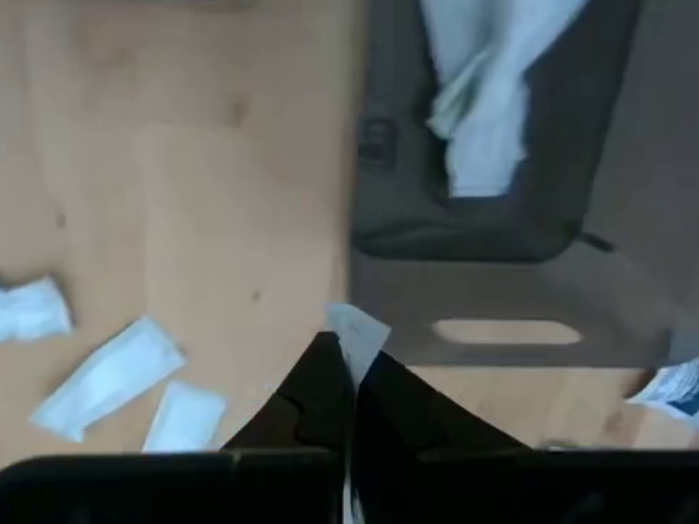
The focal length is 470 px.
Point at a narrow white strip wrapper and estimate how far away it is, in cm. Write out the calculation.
Pixel: (134, 361)
Edges: (86, 359), (120, 405)
Apparent size = √((120 - 86)² + (405 - 359)²) = 57 px
Actual size ≈ 3.2 cm
Depth = focal length · actual size / apparent size = 470 · 3.2 / 57 = 26.4 cm
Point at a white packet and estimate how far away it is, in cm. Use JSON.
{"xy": [690, 387], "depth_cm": 26.8}
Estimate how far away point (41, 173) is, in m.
0.21
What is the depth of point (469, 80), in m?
0.18
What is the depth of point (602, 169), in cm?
22.2
